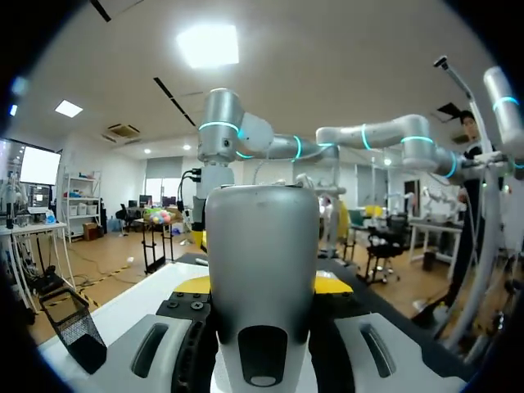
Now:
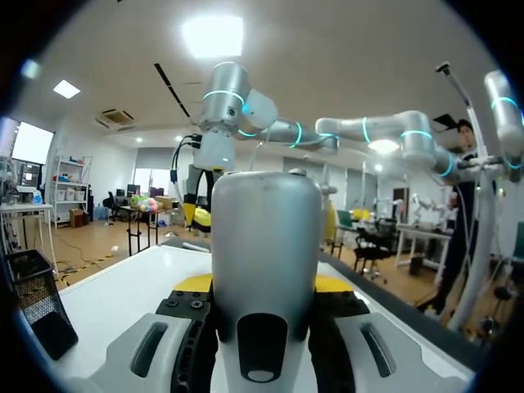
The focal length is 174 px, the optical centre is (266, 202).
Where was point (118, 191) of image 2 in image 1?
[130, 202]
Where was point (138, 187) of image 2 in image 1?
[150, 197]
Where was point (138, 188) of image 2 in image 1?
[150, 198]
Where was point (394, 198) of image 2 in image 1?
[405, 191]
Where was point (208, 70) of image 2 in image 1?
[207, 79]
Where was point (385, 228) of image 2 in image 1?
[397, 223]
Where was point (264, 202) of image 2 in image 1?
moved
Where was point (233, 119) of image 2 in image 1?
[228, 150]
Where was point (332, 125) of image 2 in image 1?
[332, 134]
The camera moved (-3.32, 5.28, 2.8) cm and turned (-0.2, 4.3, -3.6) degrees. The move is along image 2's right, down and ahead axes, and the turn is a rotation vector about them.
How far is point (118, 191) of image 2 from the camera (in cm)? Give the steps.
In image 1: (130, 202)
Lens distortion: too large to triangulate
Estimated depth ≈ 383.9 cm
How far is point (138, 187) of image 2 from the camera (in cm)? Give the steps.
In image 1: (150, 197)
Lens distortion: too large to triangulate
Estimated depth ≈ 430.4 cm
